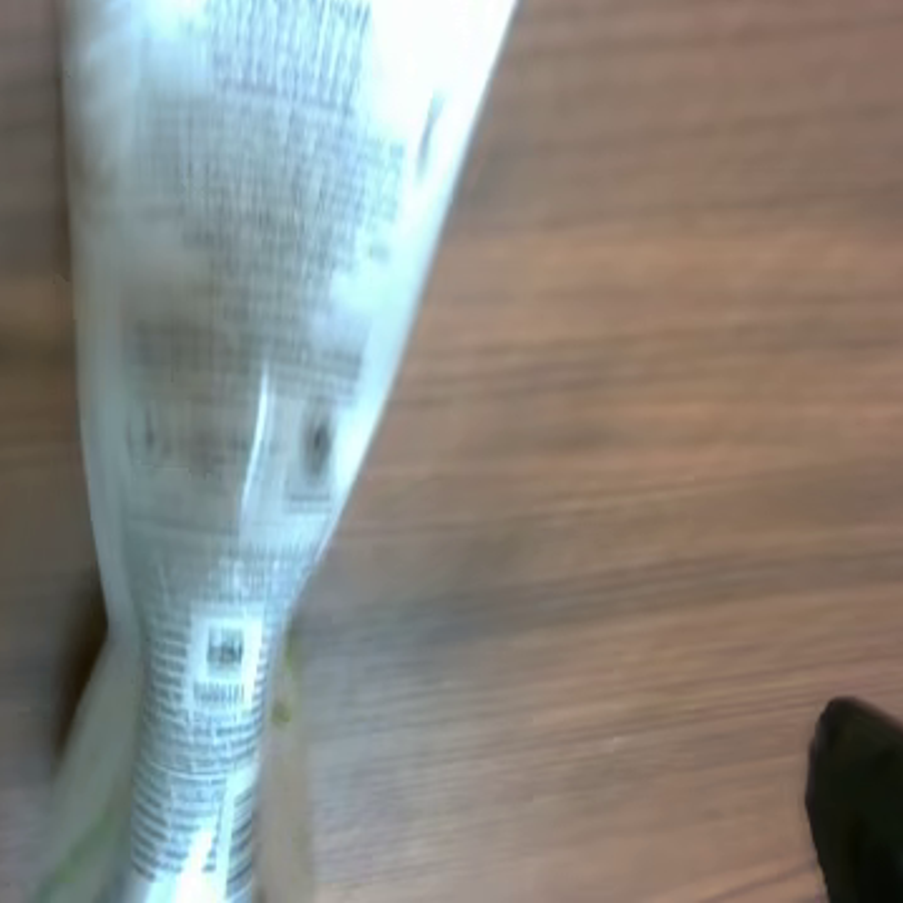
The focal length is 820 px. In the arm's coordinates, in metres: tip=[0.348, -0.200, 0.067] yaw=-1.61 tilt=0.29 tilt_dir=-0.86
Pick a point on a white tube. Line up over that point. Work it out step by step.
White tube: at (275, 111)
Where the gripper would land: (293, 530)
Error right in the image ≈ -0.005 m
Error up in the image ≈ 0.074 m
Image right, in the arm's axes = (cos(yaw), sin(yaw)) = (cos(-1.61), sin(-1.61)) = (-0.039, -0.999)
Image up, in the arm's axes = (-sin(yaw), cos(yaw)) = (0.999, -0.039)
Move = error right × image right + error up × image up = -0.005 × (-0.039, -0.999) + 0.074 × (0.999, -0.039) = (0.074, 0.002) m
Goal = tip + move = (0.348, -0.200) + (0.074, 0.002) = (0.422, -0.198) m
Distance to move = √(0.074² + 0.002²) = 0.074 m
Lined up before the move (within 0.02 m)? 0.074 ≥ 0.02, so no
